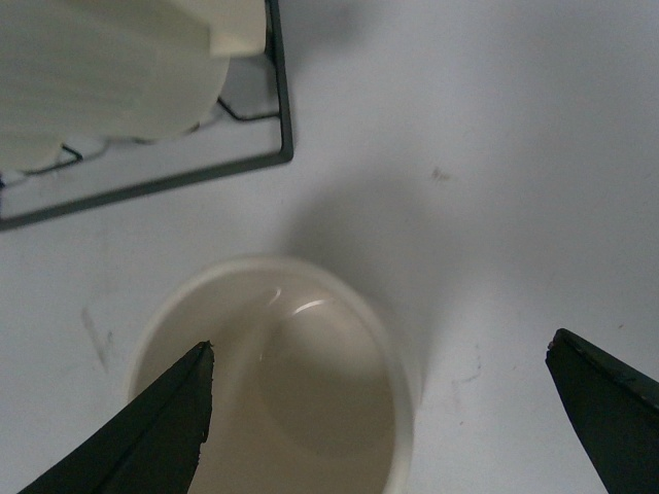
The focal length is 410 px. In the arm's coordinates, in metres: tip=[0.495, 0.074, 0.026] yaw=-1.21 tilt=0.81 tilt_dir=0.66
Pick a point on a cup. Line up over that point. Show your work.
Cup: at (278, 391)
Spot straight below the gripper: (375, 345)
Gap right in the picture ~ -0.065 m
Gap up in the picture ~ -0.022 m
Picture right, in the arm's axes = (cos(yaw), sin(yaw)) = (cos(-1.21), sin(-1.21)) = (0.353, -0.936)
Picture up, in the arm's axes = (-sin(yaw), cos(yaw)) = (0.936, 0.353)
Move = gap right * picture right + gap up * picture up = -0.065 * (0.353, -0.936) + (-0.022) * (0.936, 0.353) = (-0.044, 0.053) m
New position = tip + move = (0.495, 0.074) + (-0.044, 0.053) = (0.451, 0.127) m
Distance to move = sqrt((-0.044)**2 + 0.053**2) = 0.069 m
Lined up before the move (within 0.02 m)? 0.069 >= 0.02, so no
